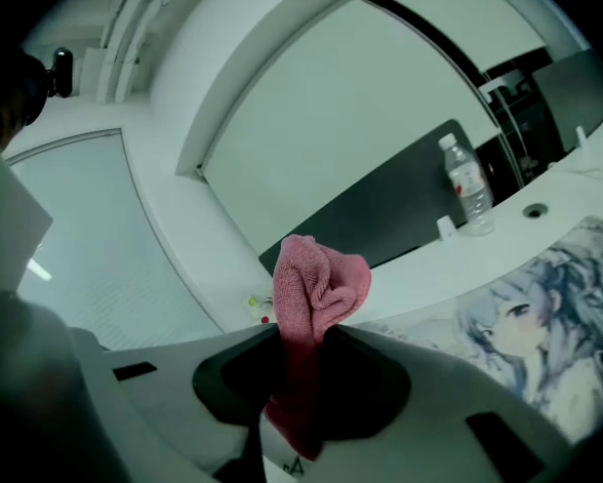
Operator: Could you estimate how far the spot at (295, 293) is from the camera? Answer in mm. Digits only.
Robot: 89
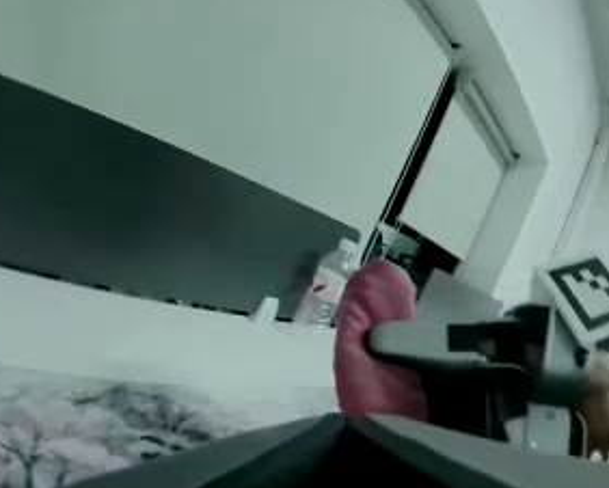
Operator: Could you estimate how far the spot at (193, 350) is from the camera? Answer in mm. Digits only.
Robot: 449
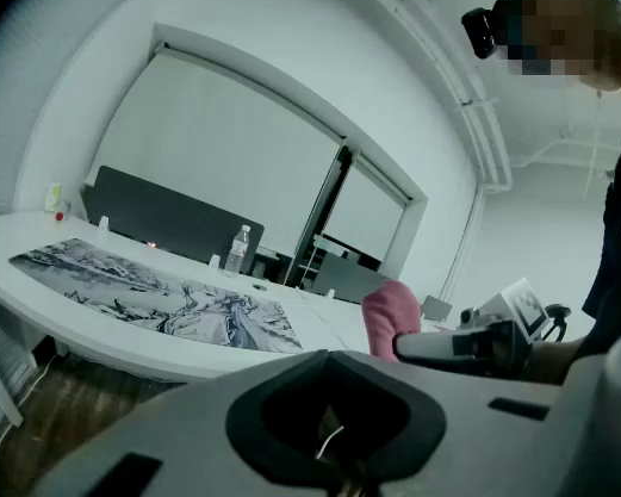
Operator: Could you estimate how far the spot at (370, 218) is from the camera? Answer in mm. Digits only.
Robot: 1383
